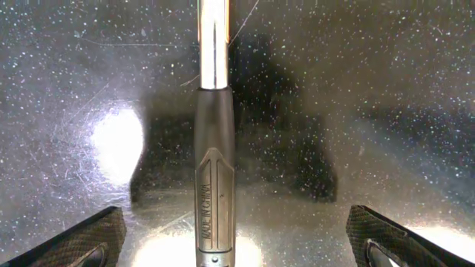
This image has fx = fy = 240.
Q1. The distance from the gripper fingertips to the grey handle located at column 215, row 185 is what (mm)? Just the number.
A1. 14

